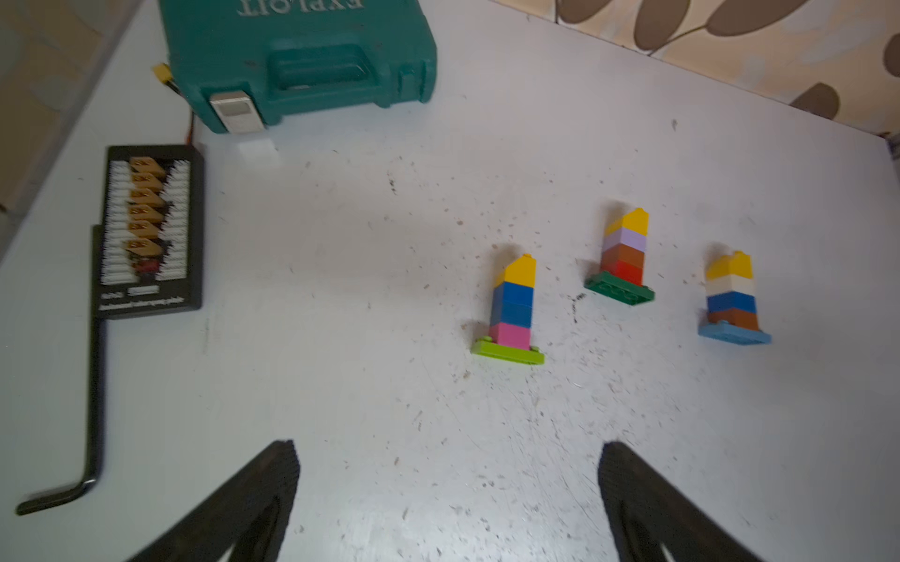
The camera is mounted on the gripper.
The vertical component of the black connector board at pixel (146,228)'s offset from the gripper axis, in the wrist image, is 0.009 m up.
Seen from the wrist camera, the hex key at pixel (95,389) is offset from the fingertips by 0.277 m left.
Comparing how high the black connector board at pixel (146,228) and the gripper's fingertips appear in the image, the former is higher.
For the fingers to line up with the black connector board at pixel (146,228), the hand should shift 0.247 m left.
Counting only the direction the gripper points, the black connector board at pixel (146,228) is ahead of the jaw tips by 0.185 m.
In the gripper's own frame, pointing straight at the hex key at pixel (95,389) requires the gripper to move down.
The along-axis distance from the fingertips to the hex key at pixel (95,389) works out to 0.121 m.
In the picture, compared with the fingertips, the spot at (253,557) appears lower.
